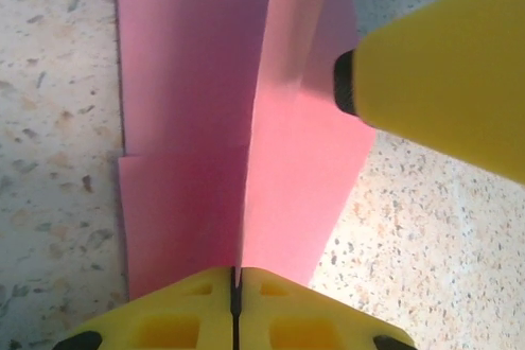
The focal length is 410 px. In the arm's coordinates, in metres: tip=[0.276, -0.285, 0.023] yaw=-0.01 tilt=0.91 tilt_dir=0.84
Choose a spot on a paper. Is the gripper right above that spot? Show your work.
Paper: at (242, 163)
Spot straight below the gripper: (201, 280)
Gap right in the image ~ 0.010 m
Gap up in the image ~ 0.030 m
Image right, in the arm's axes = (cos(yaw), sin(yaw)) = (cos(-0.01), sin(-0.01)) = (1.000, -0.010)
Image up, in the arm's axes = (-sin(yaw), cos(yaw)) = (0.010, 1.000)
Move = gap right * image right + gap up * image up = 0.010 * (1.000, -0.010) + 0.030 * (0.010, 1.000) = (0.010, 0.030) m
Target = tip + move = (0.276, -0.285) + (0.010, 0.030) = (0.286, -0.255) m
Distance to move = sqrt(0.010**2 + 0.030**2) = 0.032 m
Lined up (within 0.02 m)? 0.032 >= 0.02, so no
